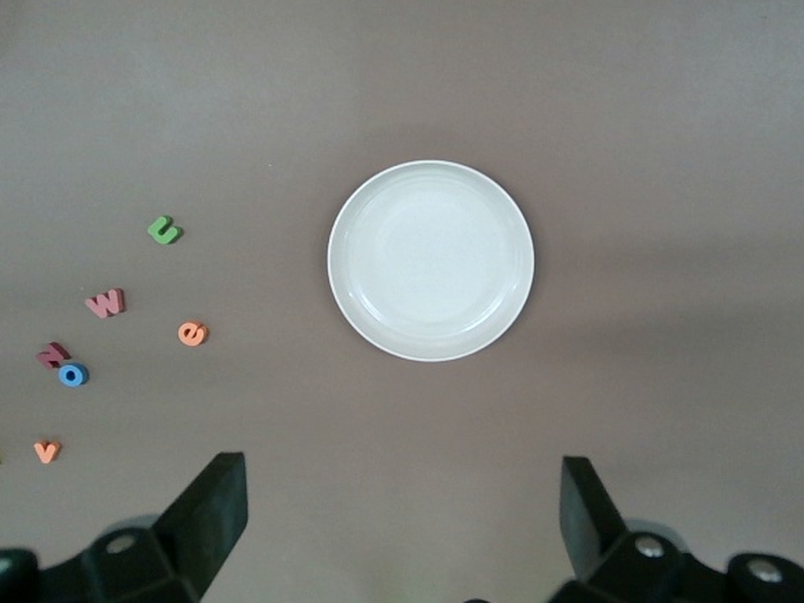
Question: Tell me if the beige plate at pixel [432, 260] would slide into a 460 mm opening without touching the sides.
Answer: yes

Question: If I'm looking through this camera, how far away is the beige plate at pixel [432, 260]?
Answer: ~53.7 cm

